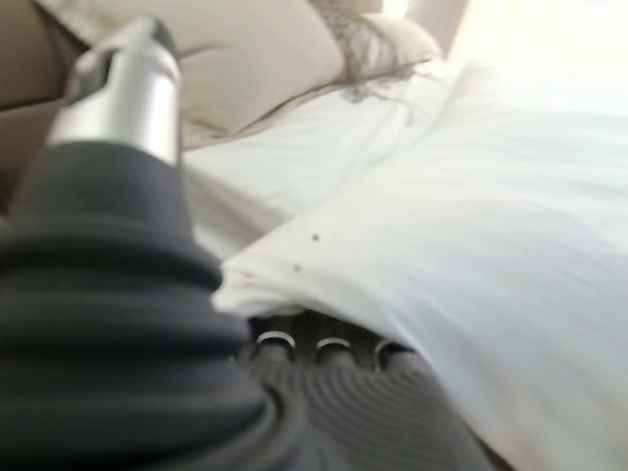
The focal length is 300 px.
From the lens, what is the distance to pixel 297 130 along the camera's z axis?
626 mm

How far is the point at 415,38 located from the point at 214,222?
130.8cm

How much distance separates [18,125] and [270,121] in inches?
17.52

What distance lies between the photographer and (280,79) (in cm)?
69.1

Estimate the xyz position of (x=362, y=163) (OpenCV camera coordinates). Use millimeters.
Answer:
(120, -92, 539)

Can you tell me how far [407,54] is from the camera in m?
1.23

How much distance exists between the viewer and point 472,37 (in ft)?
8.77

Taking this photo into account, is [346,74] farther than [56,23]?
Yes

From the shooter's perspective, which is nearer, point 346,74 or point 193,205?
point 193,205

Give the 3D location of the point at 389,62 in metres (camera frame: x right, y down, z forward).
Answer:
(0.328, -0.532, 1.088)

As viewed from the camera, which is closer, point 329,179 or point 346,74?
point 329,179

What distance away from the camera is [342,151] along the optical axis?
568mm

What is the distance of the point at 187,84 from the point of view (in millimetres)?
593

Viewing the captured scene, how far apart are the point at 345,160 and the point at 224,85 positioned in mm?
277

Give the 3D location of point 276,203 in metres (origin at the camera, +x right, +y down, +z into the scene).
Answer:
(-0.028, -0.019, 0.470)

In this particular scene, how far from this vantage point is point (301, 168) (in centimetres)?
51.0

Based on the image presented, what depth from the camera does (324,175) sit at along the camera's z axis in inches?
19.64

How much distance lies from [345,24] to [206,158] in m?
0.75

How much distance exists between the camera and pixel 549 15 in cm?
235.3

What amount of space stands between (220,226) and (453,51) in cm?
307.5

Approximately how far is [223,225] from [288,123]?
26.5cm
